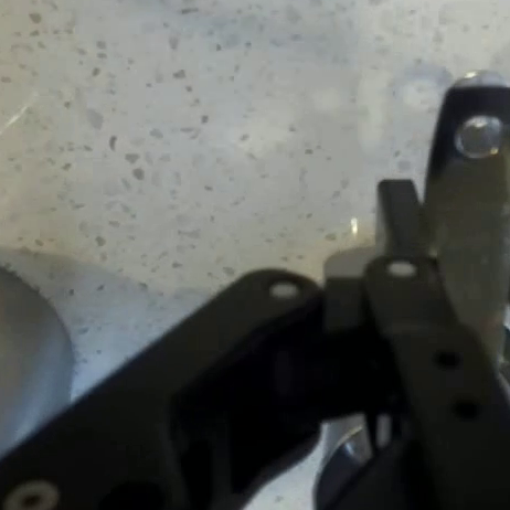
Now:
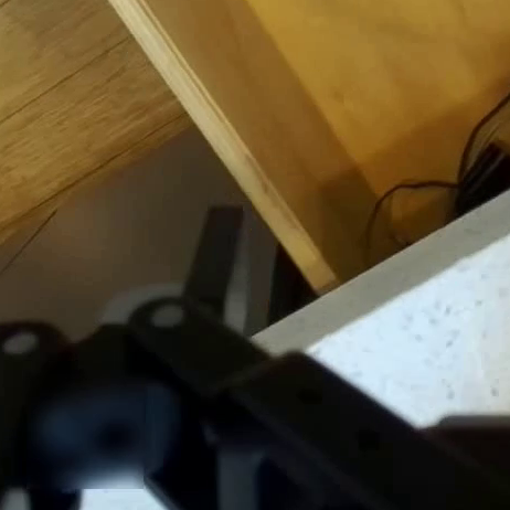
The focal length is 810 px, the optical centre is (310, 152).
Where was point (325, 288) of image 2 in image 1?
out of view
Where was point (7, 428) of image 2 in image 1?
on the gripper
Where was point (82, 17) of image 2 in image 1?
out of view
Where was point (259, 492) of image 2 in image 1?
on the gripper
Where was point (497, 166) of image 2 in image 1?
out of view
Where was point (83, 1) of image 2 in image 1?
out of view
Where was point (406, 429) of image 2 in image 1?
on the gripper
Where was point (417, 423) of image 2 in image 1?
out of view
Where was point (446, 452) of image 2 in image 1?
on the gripper
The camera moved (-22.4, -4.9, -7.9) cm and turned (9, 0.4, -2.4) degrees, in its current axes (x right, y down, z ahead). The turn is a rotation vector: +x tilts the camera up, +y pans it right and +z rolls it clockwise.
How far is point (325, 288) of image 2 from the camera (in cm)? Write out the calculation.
Match in image 1: out of view, so can't triangulate
Estimated depth: about 36.0 cm
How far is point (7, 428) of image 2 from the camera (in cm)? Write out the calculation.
Match in image 1: it moves with the camera, so can't triangulate
Estimated depth: about 9.1 cm
